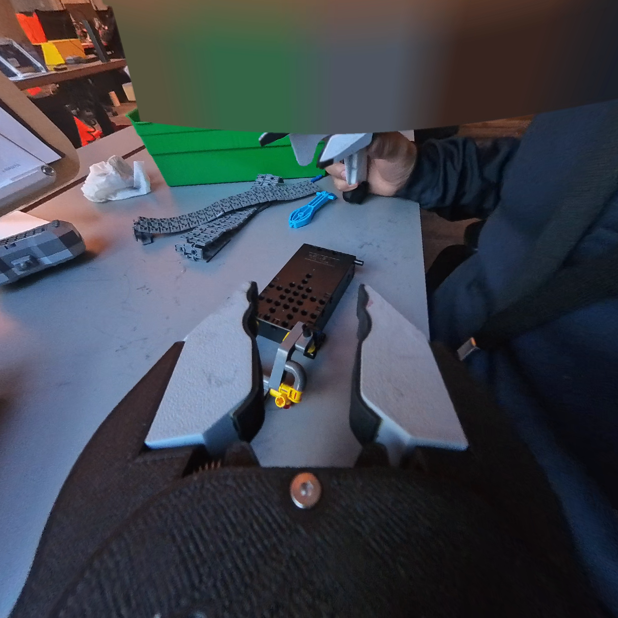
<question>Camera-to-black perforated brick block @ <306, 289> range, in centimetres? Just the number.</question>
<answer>22.0</answer>
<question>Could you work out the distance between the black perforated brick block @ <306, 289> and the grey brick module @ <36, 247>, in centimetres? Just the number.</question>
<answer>28.4</answer>
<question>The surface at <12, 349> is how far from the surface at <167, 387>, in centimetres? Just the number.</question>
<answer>26.4</answer>
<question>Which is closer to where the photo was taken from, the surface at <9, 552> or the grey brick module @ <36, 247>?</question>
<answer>surface at <9, 552></answer>
